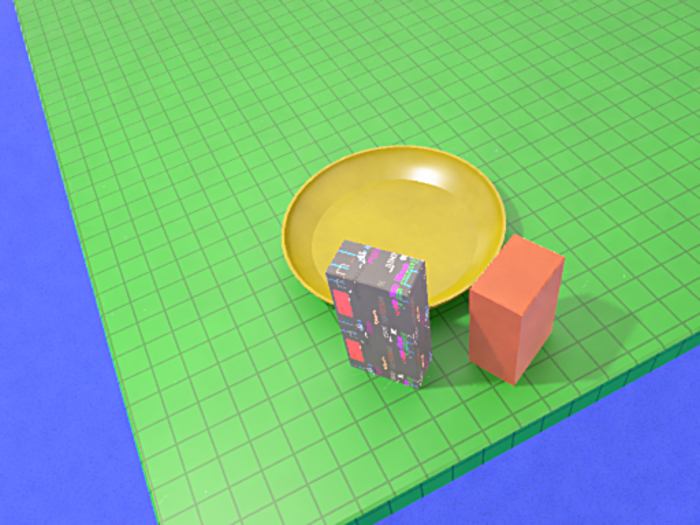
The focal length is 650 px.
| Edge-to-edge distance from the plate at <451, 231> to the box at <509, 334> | 2.1 centimeters |
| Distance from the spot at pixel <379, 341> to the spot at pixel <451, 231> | 13.9 centimeters |
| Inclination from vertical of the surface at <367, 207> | 90° |
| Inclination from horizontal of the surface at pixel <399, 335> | 90° |
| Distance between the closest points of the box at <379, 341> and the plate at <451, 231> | 0.5 centimeters |
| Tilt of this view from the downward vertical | 39° |
